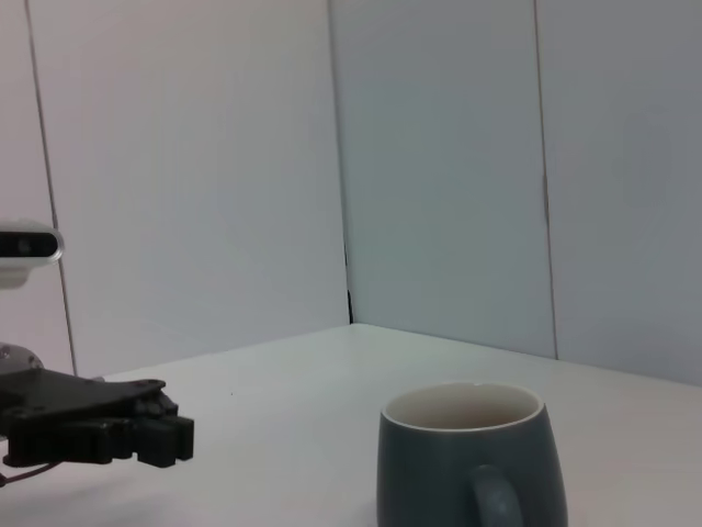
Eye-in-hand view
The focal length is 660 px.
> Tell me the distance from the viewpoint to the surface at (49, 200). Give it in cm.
82.7
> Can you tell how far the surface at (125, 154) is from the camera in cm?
87.2
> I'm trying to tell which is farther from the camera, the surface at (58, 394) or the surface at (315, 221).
surface at (315, 221)
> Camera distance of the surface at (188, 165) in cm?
91.8
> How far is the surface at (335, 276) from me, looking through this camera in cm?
107.0
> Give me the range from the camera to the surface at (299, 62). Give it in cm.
100.1
